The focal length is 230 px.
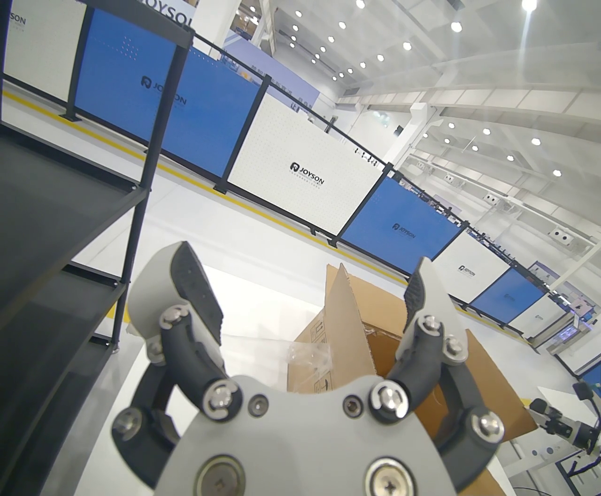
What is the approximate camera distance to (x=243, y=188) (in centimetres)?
245.6

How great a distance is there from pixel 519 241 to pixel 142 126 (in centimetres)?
758.0

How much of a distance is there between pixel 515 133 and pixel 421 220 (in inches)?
175.38

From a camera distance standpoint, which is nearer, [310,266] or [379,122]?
[310,266]

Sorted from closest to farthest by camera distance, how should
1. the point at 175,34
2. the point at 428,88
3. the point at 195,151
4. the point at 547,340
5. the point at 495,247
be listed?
1. the point at 175,34
2. the point at 195,151
3. the point at 495,247
4. the point at 547,340
5. the point at 428,88

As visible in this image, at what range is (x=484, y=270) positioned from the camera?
3394 mm

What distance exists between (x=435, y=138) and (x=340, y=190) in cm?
559.0

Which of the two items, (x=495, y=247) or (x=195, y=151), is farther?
(x=495, y=247)

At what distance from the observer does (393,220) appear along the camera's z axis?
2.813 metres

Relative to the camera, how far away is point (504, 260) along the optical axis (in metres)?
3.311

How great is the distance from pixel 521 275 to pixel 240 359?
4.726 metres

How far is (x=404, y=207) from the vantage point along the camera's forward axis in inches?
107.27

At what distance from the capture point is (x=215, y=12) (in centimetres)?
251.8

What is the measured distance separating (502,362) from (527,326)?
217.1cm

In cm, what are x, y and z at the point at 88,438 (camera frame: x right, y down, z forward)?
(-70.7, 61.5, 64.7)

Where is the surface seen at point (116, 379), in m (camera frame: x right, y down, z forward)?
(-0.726, 0.499, 0.804)

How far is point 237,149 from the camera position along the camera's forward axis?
2.255 metres

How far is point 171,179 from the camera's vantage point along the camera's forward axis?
6.993ft

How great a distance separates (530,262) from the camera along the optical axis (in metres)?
4.996

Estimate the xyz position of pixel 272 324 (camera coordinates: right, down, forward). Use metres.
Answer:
(-0.089, 0.196, 0.571)

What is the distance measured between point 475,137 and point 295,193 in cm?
588.7

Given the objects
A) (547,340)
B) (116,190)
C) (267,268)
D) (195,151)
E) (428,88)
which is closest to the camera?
(116,190)

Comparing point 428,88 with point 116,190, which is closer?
point 116,190
